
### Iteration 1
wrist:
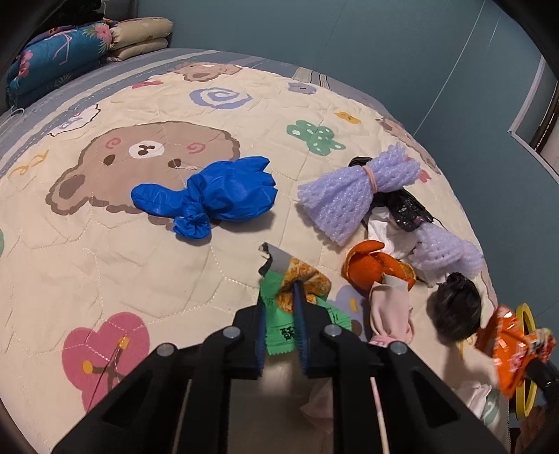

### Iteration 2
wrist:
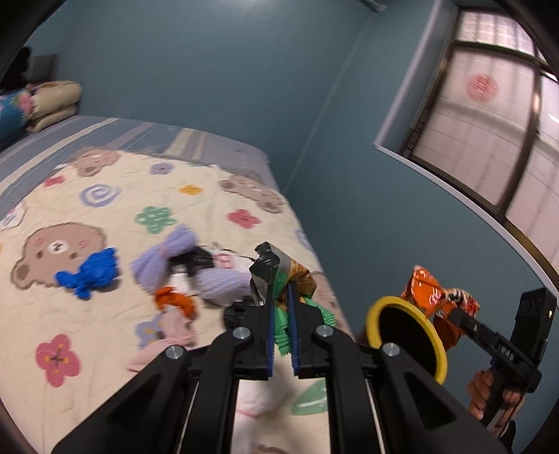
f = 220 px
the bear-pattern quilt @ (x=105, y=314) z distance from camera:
22.4 centimetres.
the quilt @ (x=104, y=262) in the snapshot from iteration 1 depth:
12.2 centimetres.
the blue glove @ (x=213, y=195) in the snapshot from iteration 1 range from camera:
15.5 centimetres.
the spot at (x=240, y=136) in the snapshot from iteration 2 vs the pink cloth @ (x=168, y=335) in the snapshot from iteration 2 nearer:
The pink cloth @ (x=168, y=335) in the snapshot from iteration 2.
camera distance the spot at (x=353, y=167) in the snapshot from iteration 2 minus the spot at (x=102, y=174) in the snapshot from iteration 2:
61.3 centimetres.
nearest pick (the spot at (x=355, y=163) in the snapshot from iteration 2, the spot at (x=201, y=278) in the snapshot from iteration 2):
The spot at (x=201, y=278) in the snapshot from iteration 2.
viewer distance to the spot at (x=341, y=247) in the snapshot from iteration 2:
104.3 centimetres.
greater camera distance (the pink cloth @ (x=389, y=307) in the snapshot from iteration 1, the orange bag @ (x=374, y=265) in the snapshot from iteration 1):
The orange bag.
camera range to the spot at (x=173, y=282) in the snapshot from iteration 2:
32.3 centimetres.
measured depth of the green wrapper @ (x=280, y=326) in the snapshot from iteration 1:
10.7 centimetres.
